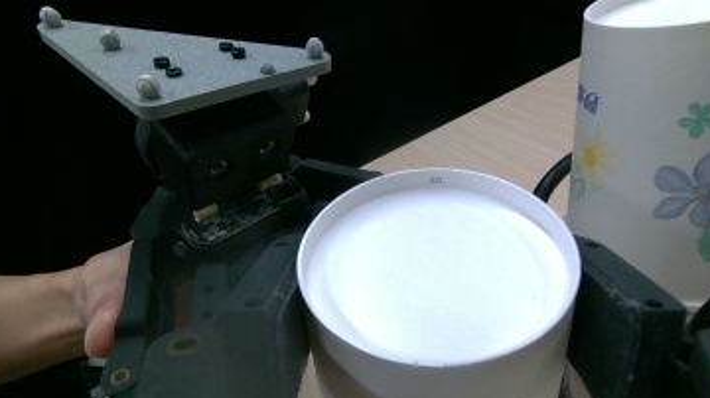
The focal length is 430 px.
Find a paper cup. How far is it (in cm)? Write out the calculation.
Position in the image: (438, 268)
Edges: (310, 321), (568, 321)
Apparent size = 568 - 310 = 258 px
Actual size ~ 4.5 cm
Distance = focal length * actual size / apparent size = 430 * 4.5 / 258 = 7.5 cm
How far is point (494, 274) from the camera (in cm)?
8.0
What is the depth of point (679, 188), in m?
0.11
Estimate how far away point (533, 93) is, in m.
0.53
